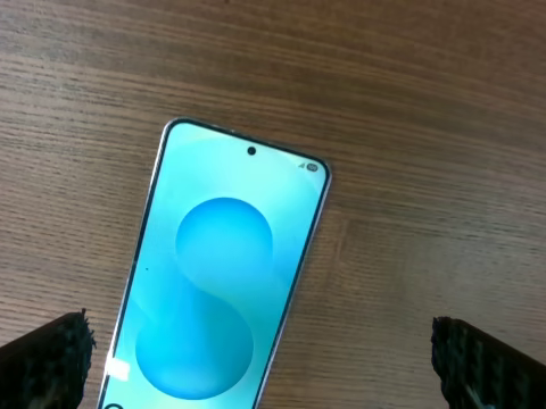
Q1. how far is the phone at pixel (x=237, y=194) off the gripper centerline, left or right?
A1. Left by 1.3 centimeters.

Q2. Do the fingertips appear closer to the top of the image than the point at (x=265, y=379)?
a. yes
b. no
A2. a

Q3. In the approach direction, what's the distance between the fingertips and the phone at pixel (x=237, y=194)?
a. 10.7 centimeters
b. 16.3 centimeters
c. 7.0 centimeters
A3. c

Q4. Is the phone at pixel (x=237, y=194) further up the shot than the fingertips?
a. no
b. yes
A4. b

